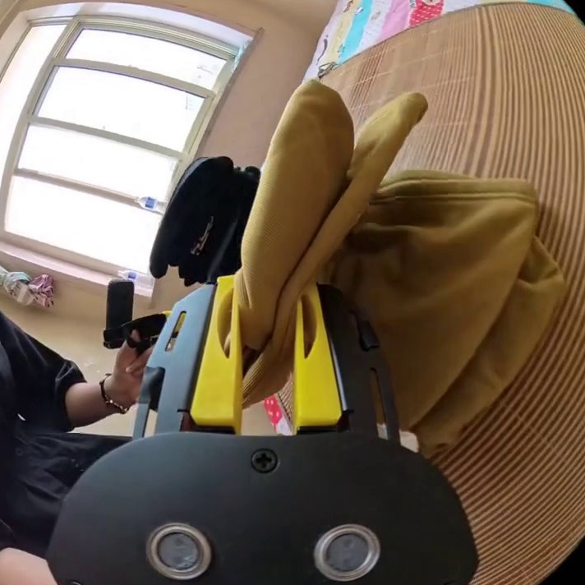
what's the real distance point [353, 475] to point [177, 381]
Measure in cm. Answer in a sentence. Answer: They're about 5.8 centimetres apart.
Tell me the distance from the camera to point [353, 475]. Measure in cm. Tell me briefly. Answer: About 4.4 centimetres from the camera.
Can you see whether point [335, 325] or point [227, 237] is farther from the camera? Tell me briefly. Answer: Point [227, 237], I'd say.
